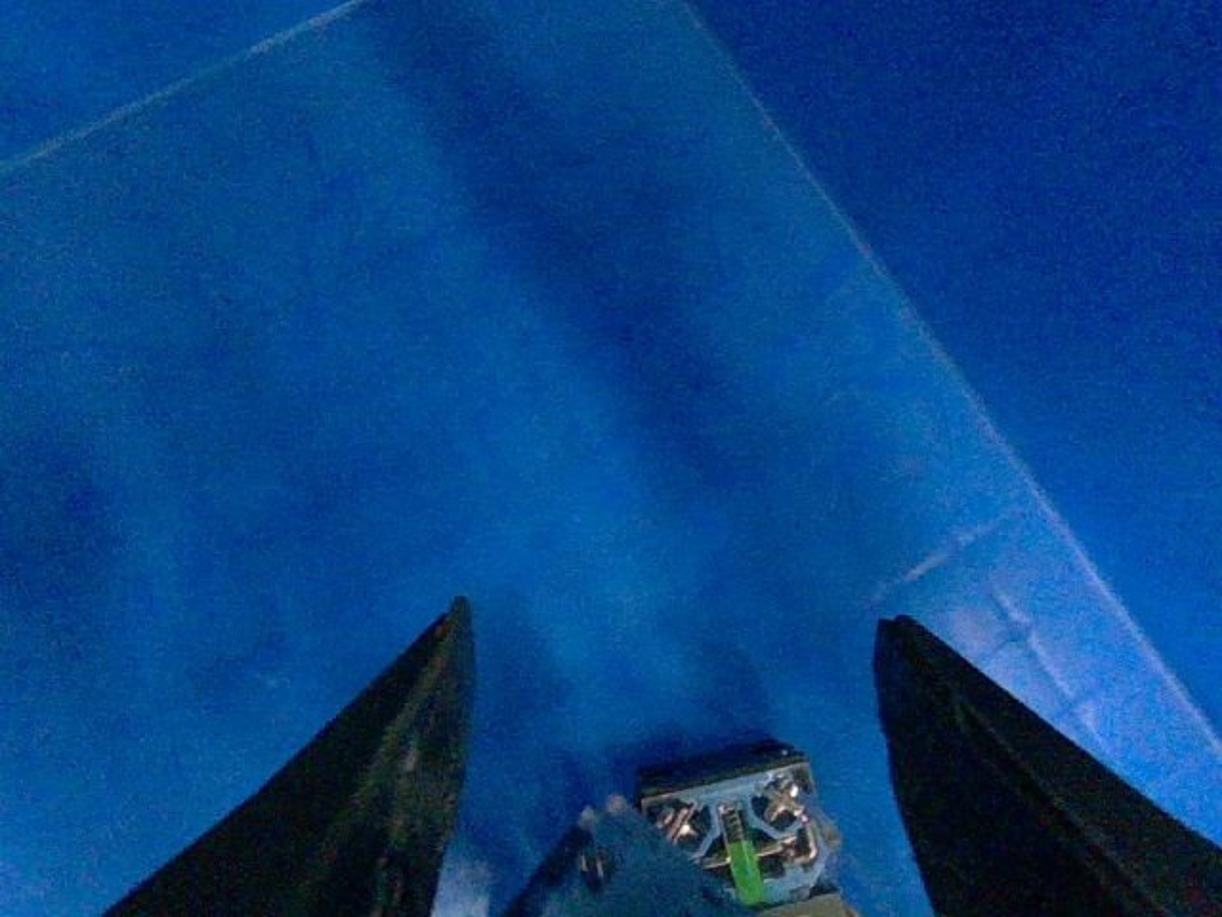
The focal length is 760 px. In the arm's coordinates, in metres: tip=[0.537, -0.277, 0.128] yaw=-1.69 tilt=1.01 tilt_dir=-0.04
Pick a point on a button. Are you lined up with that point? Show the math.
Button: pixel (737, 826)
Where the gripper would land if lowered vertically: (680, 725)
Offset right in the picture ≈ 0.010 m
Offset up in the picture ≈ -0.020 m
Picture right, in the arm's axes = (cos(yaw), sin(yaw)) = (cos(-1.69), sin(-1.69)) = (-0.119, -0.993)
Picture up, in the arm's axes = (-sin(yaw), cos(yaw)) = (0.993, -0.119)
Move = offset right · picture right + offset up · picture up = 0.010 · (-0.119, -0.993) + (-0.020) · (0.993, -0.119) = (-0.021, -0.008) m
Target = tip + move = (0.537, -0.277) + (-0.021, -0.008) = (0.516, -0.285) m
Length of the move = √((-0.021)² + (-0.008)²) = 0.022 m
Lined up (within 0.02 m)? 0.022 ≥ 0.02, so no
